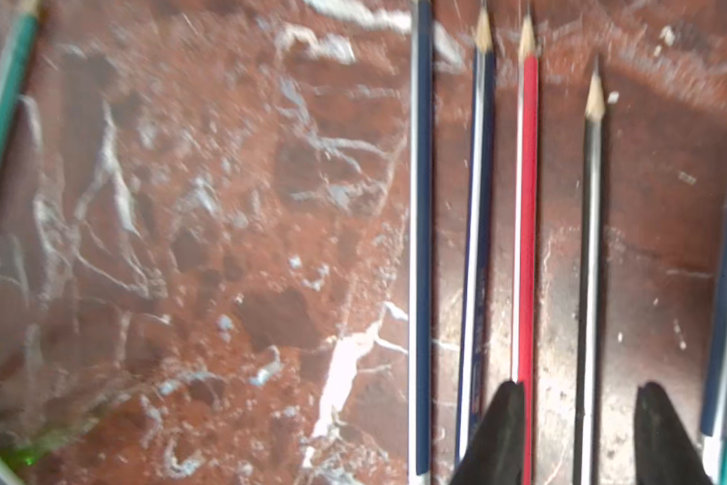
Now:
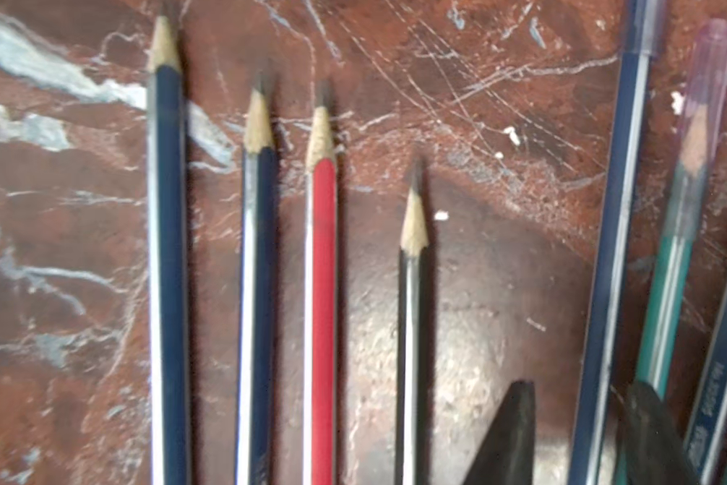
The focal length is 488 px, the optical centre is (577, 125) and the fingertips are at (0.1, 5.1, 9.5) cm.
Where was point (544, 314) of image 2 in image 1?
[694, 169]
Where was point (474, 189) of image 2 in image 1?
[638, 76]
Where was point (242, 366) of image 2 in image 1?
[472, 201]
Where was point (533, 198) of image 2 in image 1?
[685, 80]
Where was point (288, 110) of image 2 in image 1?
[502, 24]
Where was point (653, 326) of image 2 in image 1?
out of view
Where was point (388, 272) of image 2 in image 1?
[574, 139]
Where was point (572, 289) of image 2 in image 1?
[717, 150]
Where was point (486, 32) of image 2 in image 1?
out of view
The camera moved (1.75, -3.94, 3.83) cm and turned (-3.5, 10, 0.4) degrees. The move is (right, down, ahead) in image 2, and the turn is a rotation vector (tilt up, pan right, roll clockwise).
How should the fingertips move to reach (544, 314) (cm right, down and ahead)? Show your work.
Match in image 1: (694, 169)
Lens distortion: small
Without the rotation = (694, 169) rotated by (3.5, -10, -0.4) degrees = (607, 138)
Shift in y = 138 - 314 = -176 px
Pixels from centre = 138 - 125 = 13 px
Depth = (focal length × move down - pixels from centre × move ahead) / shift = (488 × (-3.94) - 13 × 3.83) / (-176) = (-1922.72 - 49.79) / (-176) = -1972.51 / (-176) = 11.2 cm
Right of the camera ≈ -0.7 cm
Down from the camera ≈ 4.1 cm
From the fingertips = (right, down, depth) - fingertips = (-0.7, 4.1, 11.2) - (0.1, 5.1, 9.5) = (-0.8, -1.0, 1.7) cm
Between the fingers? no
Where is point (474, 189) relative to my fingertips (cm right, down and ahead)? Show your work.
Match in image 1: (638, 76)
Lens distortion: small
Without the rotation = (638, 76) rotated by (3.5, -10, -0.4) degrees = (552, 46)
Shift in y = 46 - 189 = -143 px
Pixels from centre = 46 - 125 = -79 px
Depth = (focal length × move down - pixels from centre × move ahead) / shift = (488 × (-3.94) - (-79) × 3.83) / (-143) = (-1922.72 - (-302.57)) / (-143) = -1620.15 / (-143) = 11.3 cm
Right of the camera = (x - centre x) × depth / focal length = (474 - 577) × 11.3 / 488 = -2.4 cm
Down from the camera = (y - centre y) × depth / focal length = (189 - 125) × 11.3 / 488 = 1.5 cm
From the fingertips = (right, down, depth) - fingertips = (-2.4, 1.5, 11.3) - (0.1, 5.1, 9.5) = (-2.5, -3.6, 1.8) cm
Between the fingers? no
